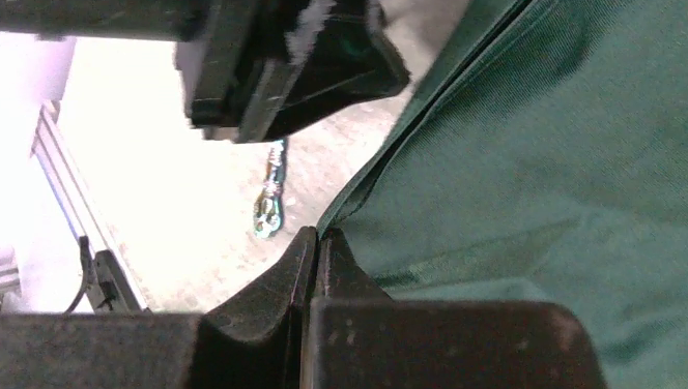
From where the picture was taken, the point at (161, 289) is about 15.4 in away.
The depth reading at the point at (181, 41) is 5.2 in.
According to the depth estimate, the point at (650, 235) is 6.3 in from the camera.
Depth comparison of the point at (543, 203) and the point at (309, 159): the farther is the point at (309, 159).
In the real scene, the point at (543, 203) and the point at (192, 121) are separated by 5.4 in, point to point.
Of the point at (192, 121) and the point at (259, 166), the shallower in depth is the point at (192, 121).
